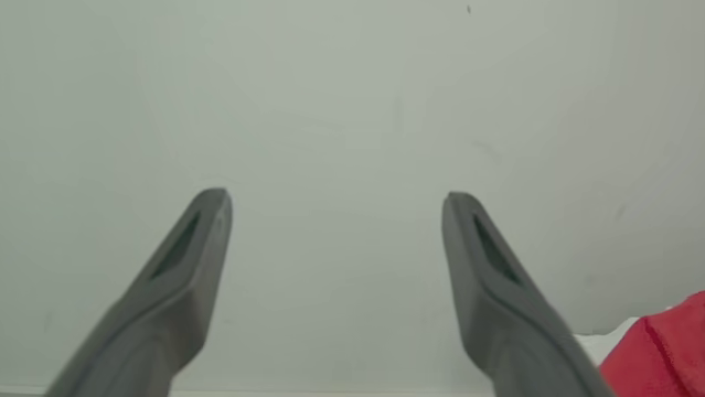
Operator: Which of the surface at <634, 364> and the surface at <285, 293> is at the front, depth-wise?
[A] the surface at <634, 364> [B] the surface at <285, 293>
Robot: [A] the surface at <634, 364>
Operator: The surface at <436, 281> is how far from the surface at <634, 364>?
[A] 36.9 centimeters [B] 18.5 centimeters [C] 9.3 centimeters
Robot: [A] 36.9 centimeters
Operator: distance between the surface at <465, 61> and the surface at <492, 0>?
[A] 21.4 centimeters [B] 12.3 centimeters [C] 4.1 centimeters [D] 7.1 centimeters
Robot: [D] 7.1 centimeters
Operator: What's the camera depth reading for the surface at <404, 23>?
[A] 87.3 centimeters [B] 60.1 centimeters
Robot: [B] 60.1 centimeters
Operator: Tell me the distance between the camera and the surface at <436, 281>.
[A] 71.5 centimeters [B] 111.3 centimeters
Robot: [A] 71.5 centimeters
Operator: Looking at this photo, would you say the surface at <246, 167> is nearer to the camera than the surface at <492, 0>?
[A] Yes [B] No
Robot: [B] No
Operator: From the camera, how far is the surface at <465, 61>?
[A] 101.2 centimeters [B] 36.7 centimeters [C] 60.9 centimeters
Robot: [C] 60.9 centimeters
